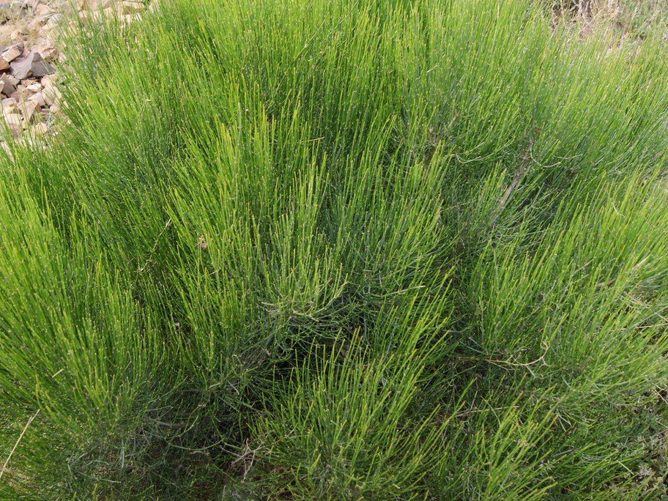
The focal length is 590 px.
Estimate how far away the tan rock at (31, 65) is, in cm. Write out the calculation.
Edge pixels: (10, 68), (53, 68)
Physical size ≈ 26.6 cm
Apparent size = 53 - 10 = 43 px
Distance = focal length × physical size / apparent size = 590 × 26.6 / 43 = 365.0 cm
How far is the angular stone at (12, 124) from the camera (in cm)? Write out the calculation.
Edge pixels: (13, 112), (13, 134)
Physical size ≈ 11.1 cm
Apparent size = 134 - 112 = 22 px
Distance = focal length × physical size / apparent size = 590 × 11.1 / 22 = 297.7 cm
